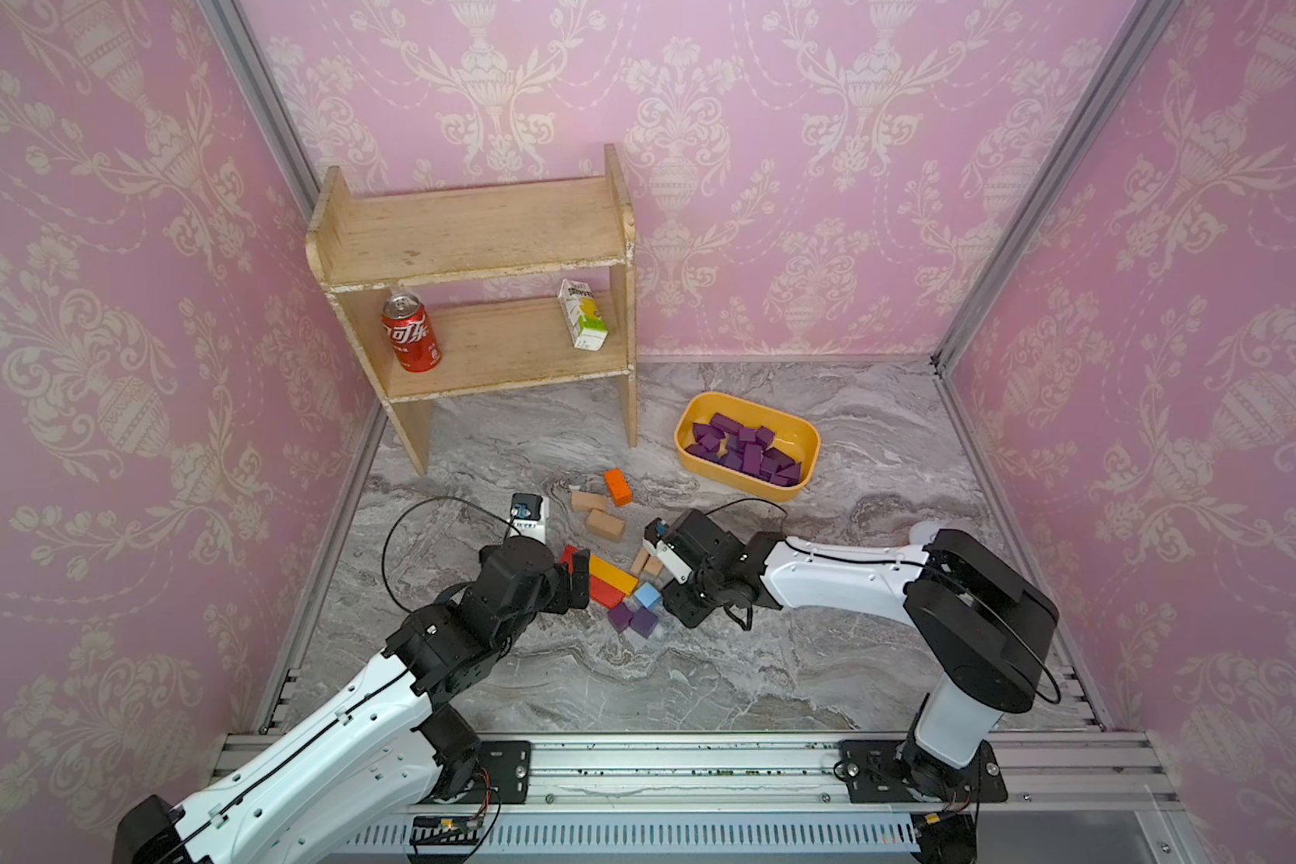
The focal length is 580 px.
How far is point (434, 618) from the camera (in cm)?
56.4
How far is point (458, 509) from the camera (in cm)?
100.6
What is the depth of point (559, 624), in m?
0.882
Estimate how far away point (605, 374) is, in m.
0.921
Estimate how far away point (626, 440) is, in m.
1.085
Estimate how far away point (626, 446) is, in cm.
109.0
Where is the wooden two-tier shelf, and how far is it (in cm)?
(459, 291), 113.3 cm
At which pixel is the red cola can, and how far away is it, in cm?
(407, 325), 83.9 cm
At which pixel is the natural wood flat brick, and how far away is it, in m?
(605, 523), 0.960 m
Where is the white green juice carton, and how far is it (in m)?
(587, 329), 0.906 m
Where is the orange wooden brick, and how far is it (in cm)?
(620, 492), 100.1 cm
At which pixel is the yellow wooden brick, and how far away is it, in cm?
(601, 569), 92.5 cm
